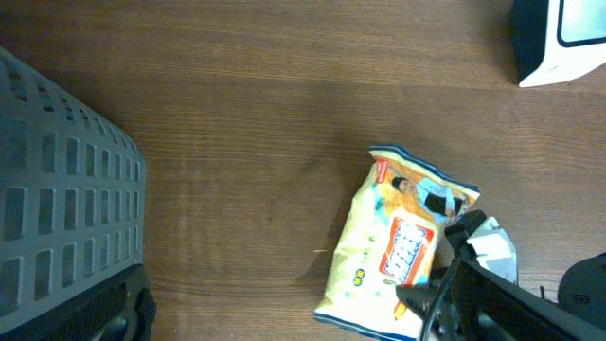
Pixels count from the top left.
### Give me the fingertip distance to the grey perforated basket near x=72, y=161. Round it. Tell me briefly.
roughly 19 cm

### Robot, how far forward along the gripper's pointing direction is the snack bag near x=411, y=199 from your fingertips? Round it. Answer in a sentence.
I'd say 22 cm.

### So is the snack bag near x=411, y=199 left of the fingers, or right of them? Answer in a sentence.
I'd say right.

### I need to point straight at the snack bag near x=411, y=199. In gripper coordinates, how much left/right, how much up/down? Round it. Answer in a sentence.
It's 12 cm to the right and 11 cm down in the gripper's frame.

